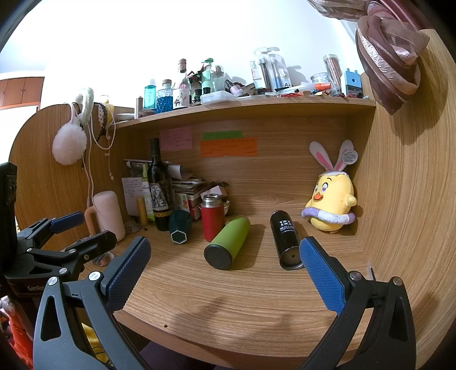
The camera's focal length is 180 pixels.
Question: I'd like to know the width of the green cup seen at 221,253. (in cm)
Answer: 6.0 cm.

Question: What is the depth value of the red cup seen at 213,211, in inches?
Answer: 17.2 in.

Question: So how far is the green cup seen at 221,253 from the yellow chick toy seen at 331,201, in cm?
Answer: 31.3 cm.

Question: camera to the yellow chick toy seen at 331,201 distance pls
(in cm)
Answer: 40.2 cm.

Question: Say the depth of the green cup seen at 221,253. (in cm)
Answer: 34.1 cm.

